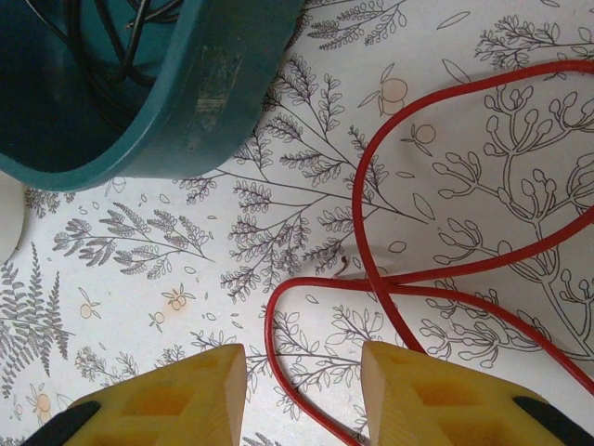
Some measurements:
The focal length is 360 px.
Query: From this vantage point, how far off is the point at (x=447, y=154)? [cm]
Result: approx. 12.6 cm
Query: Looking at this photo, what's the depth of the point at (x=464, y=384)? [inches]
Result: approx. 2.7 in
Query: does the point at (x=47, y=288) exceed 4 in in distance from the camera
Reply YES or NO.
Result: YES
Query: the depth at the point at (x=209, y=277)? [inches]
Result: approx. 6.5 in
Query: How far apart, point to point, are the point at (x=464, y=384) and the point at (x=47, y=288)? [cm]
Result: approx. 22.5 cm
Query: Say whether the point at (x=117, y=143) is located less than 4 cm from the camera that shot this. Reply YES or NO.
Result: NO
